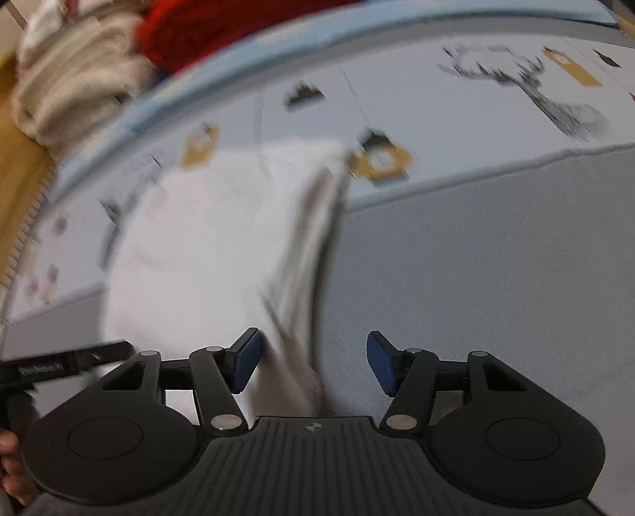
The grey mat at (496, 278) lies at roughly 19 cm from the camera.
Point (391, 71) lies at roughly 35 cm from the camera.
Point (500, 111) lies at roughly 25 cm from the camera.
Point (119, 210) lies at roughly 41 cm from the camera.
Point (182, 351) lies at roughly 19 cm from the camera.
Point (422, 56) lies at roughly 35 cm from the camera.
